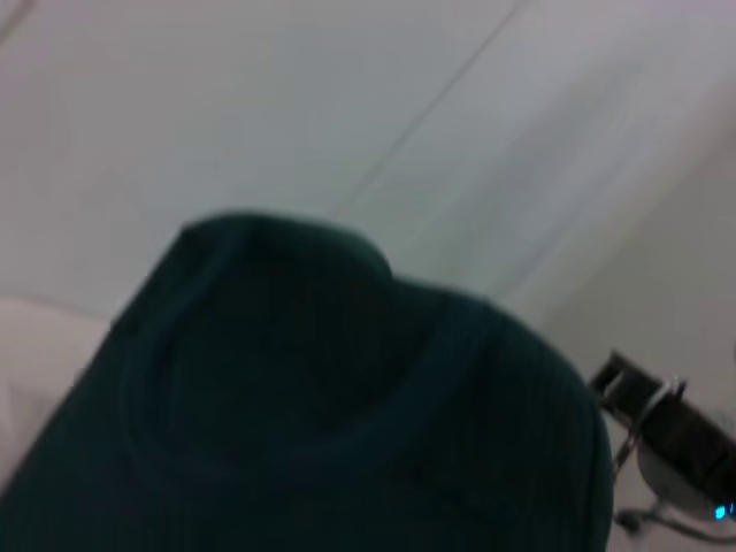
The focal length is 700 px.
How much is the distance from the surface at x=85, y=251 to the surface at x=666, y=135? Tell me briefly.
~114 centimeters

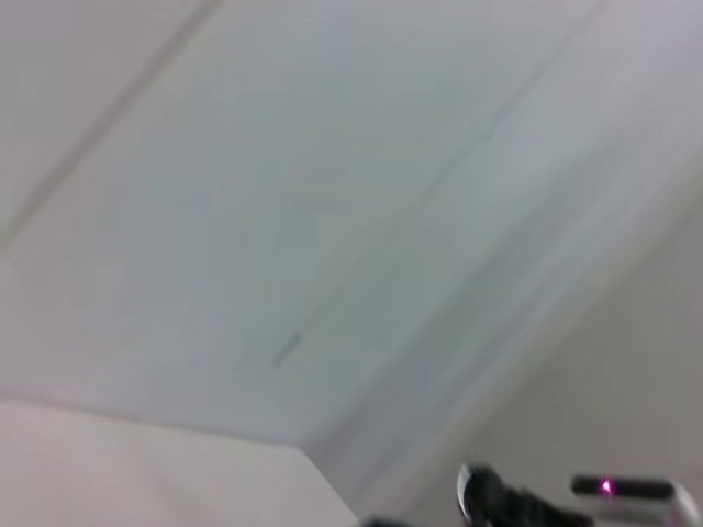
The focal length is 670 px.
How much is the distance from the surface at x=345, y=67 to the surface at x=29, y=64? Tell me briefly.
~25 centimeters

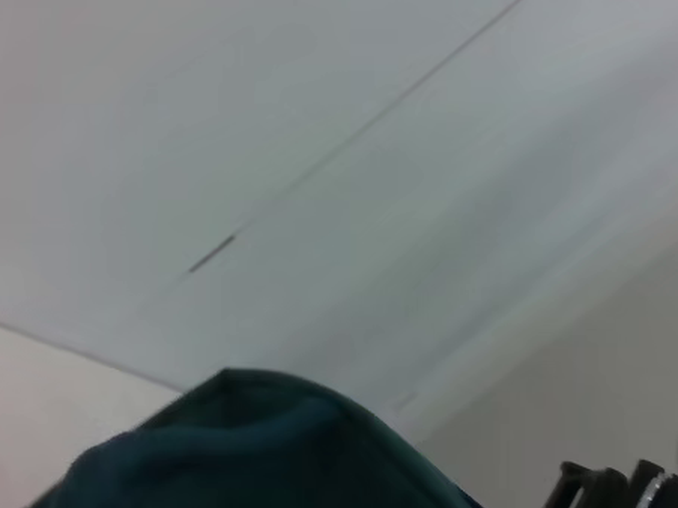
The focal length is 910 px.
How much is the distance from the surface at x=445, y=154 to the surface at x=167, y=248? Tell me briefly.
~28 centimeters

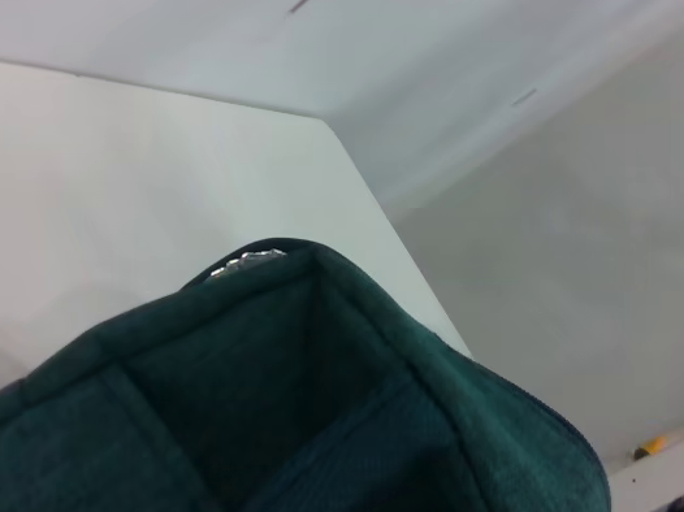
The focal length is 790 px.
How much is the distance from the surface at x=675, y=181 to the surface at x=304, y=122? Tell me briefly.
~101 centimeters

